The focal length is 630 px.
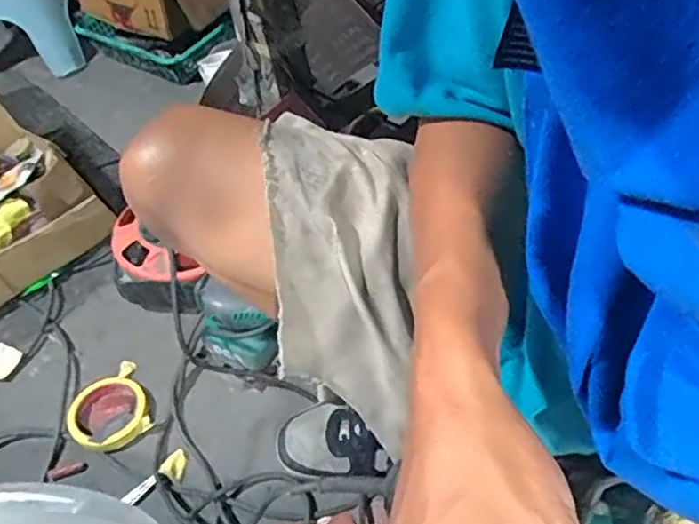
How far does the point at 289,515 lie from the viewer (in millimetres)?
709

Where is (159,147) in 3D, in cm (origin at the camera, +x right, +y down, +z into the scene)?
(-13.4, -8.1, 44.2)

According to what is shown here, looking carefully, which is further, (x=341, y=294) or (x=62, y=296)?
(x=62, y=296)

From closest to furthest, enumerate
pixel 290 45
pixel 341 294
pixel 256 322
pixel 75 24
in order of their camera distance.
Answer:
1. pixel 341 294
2. pixel 290 45
3. pixel 256 322
4. pixel 75 24

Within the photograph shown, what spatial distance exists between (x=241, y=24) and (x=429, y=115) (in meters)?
0.356

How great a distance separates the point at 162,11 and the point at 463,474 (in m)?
1.071

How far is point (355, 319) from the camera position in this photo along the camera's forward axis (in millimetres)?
476

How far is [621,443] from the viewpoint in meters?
0.260

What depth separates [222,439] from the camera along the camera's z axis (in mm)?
782

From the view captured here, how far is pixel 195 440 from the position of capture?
783 mm

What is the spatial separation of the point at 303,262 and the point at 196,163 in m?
0.103

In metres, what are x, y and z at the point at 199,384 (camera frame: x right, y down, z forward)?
(-0.196, 0.160, 0.816)

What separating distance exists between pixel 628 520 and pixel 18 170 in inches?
41.01

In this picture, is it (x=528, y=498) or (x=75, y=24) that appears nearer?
(x=528, y=498)

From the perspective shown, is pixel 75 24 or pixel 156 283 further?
pixel 75 24

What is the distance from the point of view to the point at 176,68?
1.219 meters

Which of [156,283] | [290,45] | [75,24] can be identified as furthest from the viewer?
[75,24]

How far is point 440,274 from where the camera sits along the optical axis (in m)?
0.296

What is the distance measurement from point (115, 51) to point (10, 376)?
725mm

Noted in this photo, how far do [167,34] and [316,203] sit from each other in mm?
874

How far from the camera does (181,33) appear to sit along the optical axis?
3.869 feet

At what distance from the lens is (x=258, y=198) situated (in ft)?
1.490

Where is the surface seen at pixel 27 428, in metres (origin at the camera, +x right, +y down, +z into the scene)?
(-0.421, 0.218, 0.817)
